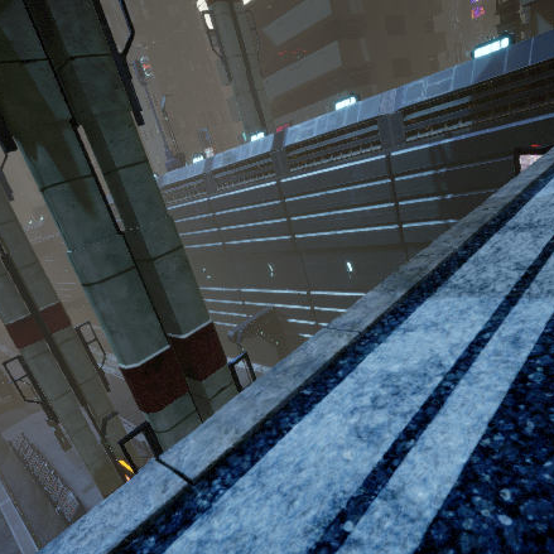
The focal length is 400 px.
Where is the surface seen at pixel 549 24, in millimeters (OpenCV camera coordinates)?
(13481, -12372, 21675)

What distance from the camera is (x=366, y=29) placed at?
30.6m

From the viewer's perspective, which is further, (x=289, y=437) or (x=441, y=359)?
(x=441, y=359)

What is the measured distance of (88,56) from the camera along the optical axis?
286 inches

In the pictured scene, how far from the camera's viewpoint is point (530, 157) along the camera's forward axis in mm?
13109

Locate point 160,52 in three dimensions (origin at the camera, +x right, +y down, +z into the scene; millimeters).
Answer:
(-14098, -26775, 51023)

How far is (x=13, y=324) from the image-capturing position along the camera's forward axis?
1535 centimetres

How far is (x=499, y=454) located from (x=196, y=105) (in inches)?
2237

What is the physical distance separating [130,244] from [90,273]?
1325 mm

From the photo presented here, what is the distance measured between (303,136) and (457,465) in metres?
19.2

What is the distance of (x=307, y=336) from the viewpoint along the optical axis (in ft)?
77.4

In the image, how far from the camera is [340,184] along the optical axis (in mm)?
18119

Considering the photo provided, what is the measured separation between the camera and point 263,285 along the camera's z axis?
81.4ft

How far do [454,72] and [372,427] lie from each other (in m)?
15.9

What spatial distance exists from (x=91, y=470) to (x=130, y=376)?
1293 centimetres

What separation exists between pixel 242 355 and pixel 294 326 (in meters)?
14.1

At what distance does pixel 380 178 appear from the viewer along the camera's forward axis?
55.7 ft

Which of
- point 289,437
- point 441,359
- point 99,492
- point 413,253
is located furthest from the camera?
point 99,492

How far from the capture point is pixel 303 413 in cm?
182

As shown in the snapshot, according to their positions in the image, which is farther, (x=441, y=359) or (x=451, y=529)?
(x=441, y=359)

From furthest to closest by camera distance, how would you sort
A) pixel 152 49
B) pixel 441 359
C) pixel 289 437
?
pixel 152 49 → pixel 441 359 → pixel 289 437

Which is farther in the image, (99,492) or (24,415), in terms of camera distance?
(24,415)

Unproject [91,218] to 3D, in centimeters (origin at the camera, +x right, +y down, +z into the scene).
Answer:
(-333, -101, 725)
